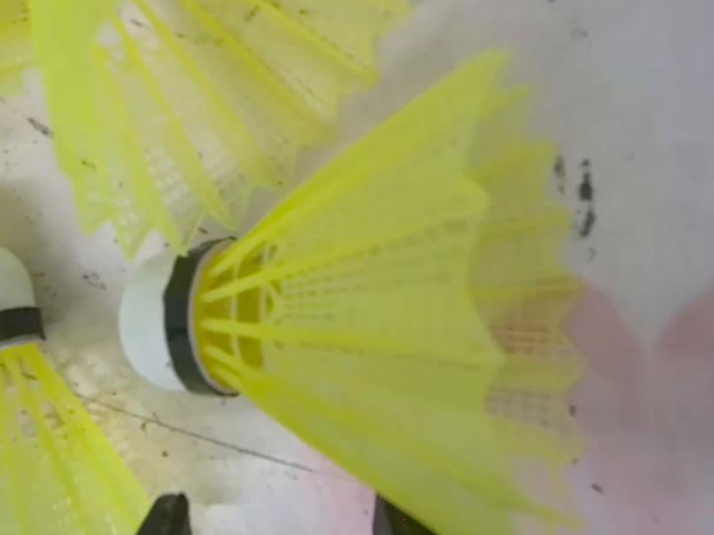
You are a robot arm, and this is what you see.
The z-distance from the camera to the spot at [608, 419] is 5 inches.
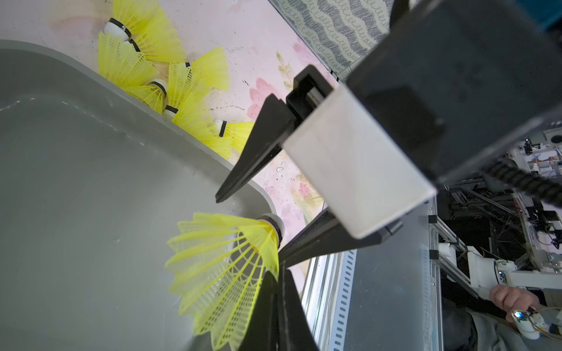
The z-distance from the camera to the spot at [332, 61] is 25 inches.
